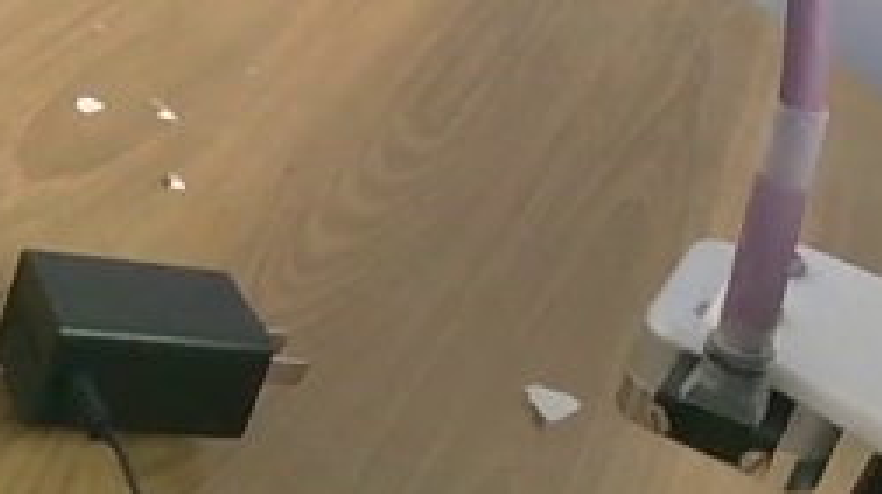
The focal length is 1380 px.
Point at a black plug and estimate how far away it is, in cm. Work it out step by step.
Location: (138, 345)
Edges: (128, 433), (147, 266)
Size in pixels = √((147 - 128)² + (433 - 266)²) = 168 px
Physical size ≈ 3.5 cm
Depth = focal length · physical size / size in pixels = 1380 · 3.5 / 168 = 28.8 cm
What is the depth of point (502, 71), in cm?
48.8
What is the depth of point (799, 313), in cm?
25.1
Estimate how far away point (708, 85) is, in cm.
56.5
